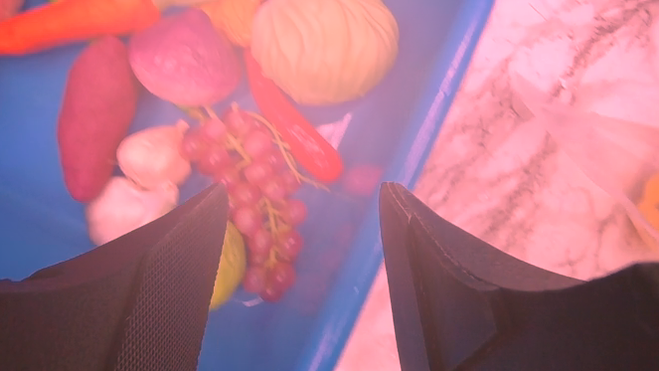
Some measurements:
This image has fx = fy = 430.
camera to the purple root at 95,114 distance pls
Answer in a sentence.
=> The depth is 288 mm.
